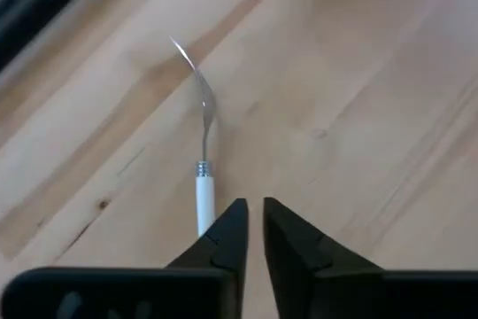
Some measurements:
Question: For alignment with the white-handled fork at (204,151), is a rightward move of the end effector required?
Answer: No

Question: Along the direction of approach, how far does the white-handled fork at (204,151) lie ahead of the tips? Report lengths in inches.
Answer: Looks like 3.1 in.

